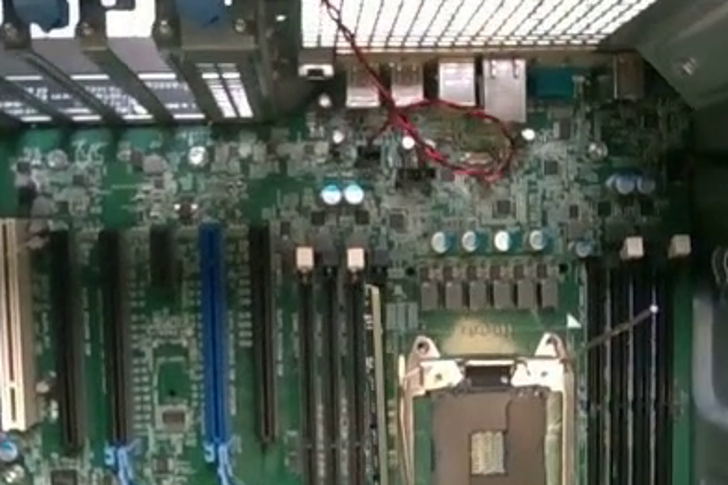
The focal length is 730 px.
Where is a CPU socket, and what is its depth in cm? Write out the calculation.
Position in the image: (487, 459)
Edges: (400, 453), (572, 451)
Size in pixels = √((572 - 400)² + (453 - 451)²) = 172 px
Real size ≈ 7.6 cm
Depth = focal length · real size / size in pixels = 730 · 7.6 / 172 = 32.3 cm
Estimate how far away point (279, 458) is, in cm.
31.6
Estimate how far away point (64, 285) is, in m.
0.304
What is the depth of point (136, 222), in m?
0.308
